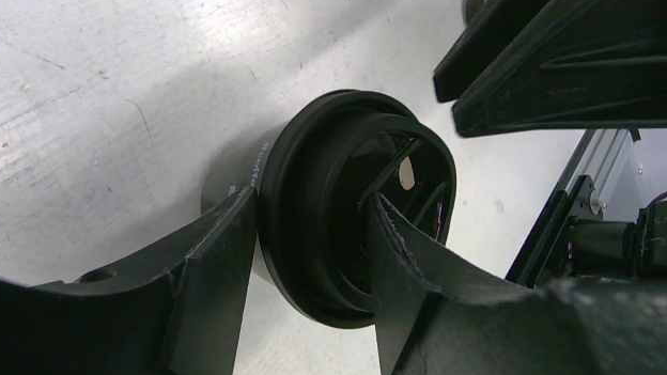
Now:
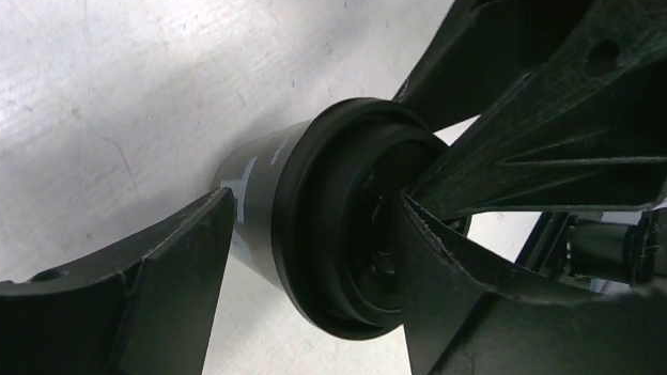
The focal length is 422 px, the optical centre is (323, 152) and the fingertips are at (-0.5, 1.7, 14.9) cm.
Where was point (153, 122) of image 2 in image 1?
[172, 88]
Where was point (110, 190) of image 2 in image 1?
[131, 148]
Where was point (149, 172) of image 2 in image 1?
[167, 135]
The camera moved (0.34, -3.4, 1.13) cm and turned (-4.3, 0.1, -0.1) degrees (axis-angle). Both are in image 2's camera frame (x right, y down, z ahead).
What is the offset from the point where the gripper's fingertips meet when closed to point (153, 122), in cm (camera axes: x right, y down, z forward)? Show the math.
In image 1: (172, 88)
Lens distortion: small
Corrected for the turn = (172, 88) rotated by (4.3, -0.1, 0.1) degrees = (169, 55)
Shift in y = 55 - 122 = -67 px
Pixels from centre = 55 - 152 = -97 px
Depth = (focal length × move down - pixels from centre × move ahead) / shift = (422 × (-3.4) - (-97) × 1.13) / (-67) = (-1434.8 - (-109.61)) / (-67) = -1325.19 / (-67) = 19.8 cm
Right of the camera = (x - centre x) × depth / focal length = (153 - 323) × 19.8 / 422 = -8.0 cm
Down from the camera = (y - centre y) × depth / focal length = (122 - 152) × 19.8 / 422 = -1.4 cm
Offset = (right, down, depth) - fingertips = (-8.0, -1.4, 19.8) - (-0.5, 1.7, 14.9) = (-7.5, -3.1, 4.9) cm
Between the fingers? no
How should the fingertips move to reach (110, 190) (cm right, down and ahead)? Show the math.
In image 1: (131, 148)
Lens distortion: small
Corrected for the turn = (131, 148) rotated by (4.3, -0.1, 0.1) degrees = (129, 116)
Shift in y = 116 - 190 = -74 px
Pixels from centre = 116 - 152 = -36 px
Depth = (focal length × move down - pixels from centre × move ahead) / shift = (422 × (-3.4) - (-36) × 1.13) / (-74) = (-1434.8 - (-40.68)) / (-74) = -1394.12 / (-74) = 18.8 cm
Right of the camera = (x - centre x) × depth / focal length = (110 - 323) × 18.8 / 422 = -9.5 cm
Down from the camera = (y - centre y) × depth / focal length = (190 - 152) × 18.8 / 422 = 1.7 cm
Offset = (right, down, depth) - fingertips = (-9.5, 1.7, 18.8) - (-0.5, 1.7, 14.9) = (-9.0, 0.0, 3.9) cm
Between the fingers? no
